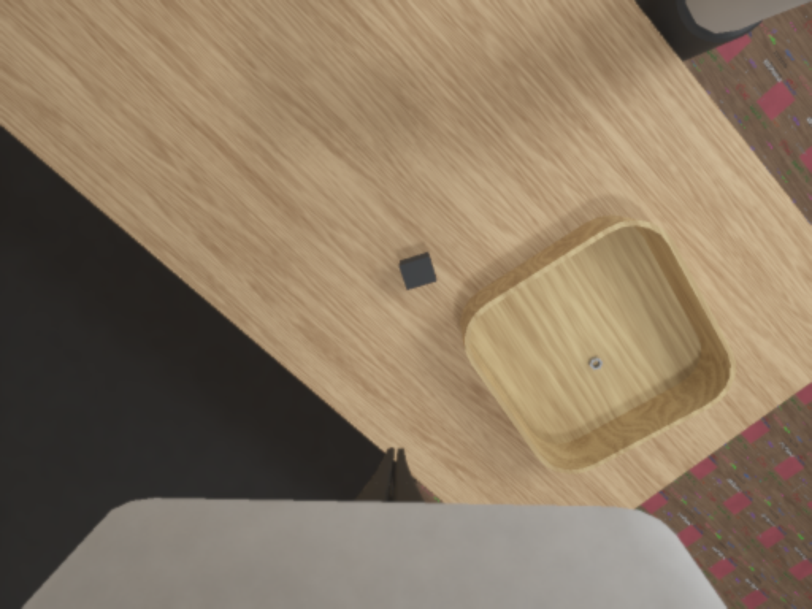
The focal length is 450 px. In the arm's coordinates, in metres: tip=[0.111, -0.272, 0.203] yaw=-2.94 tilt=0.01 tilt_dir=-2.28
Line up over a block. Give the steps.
Block: at (417, 270)
Going straight down, the gripper lands at: (410, 278)
Error right in the picture ≈ 0.008 m
Error up in the picture ≈ 0.008 m
Picture right, in the arm's axes = (cos(yaw), sin(yaw)) = (cos(-2.94), sin(-2.94)) = (-0.980, -0.200)
Picture up, in the arm's axes = (-sin(yaw), cos(yaw)) = (0.200, -0.980)
Move = error right · picture right + error up · picture up = 0.008 · (-0.980, -0.200) + 0.008 · (0.200, -0.980) = (-0.006, -0.009) m
Goal = tip + move = (0.111, -0.272) + (-0.006, -0.009) = (0.105, -0.281) m
Distance to move = √((-0.006)² + (-0.009)²) = 0.011 m
Lined up already (within 0.02 m)? 0.011 < 0.02, so yes
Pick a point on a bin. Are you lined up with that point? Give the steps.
Bin: at (609, 321)
Going straight down, the gripper lands at: (410, 278)
Error right in the picture ≈ 0.219 m
Error up in the picture ≈ -0.056 m
Picture right, in the arm's axes = (cos(yaw), sin(yaw)) = (cos(-2.94), sin(-2.94)) = (-0.980, -0.200)
Picture up, in the arm's axes = (-sin(yaw), cos(yaw)) = (0.200, -0.980)
Move = error right · picture right + error up · picture up = 0.219 · (-0.980, -0.200) + (-0.056) · (0.200, -0.980) = (-0.226, 0.011) m
Goal = tip + move = (0.111, -0.272) + (-0.226, 0.011) = (-0.115, -0.261) m
Distance to move = √((-0.226)² + 0.011²) = 0.226 m
Lined up (within 0.02 m)? 0.226 ≥ 0.02, so no
